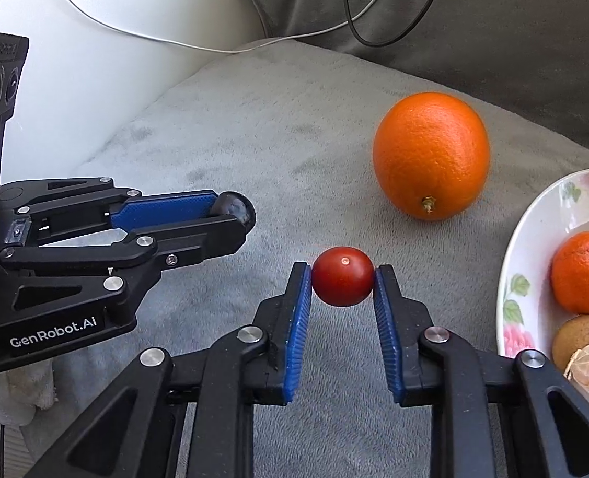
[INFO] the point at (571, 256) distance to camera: 102 millimeters
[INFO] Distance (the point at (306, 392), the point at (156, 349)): 84 millimeters
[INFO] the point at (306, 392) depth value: 138 millimeters
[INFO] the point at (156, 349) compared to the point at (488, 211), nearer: the point at (156, 349)
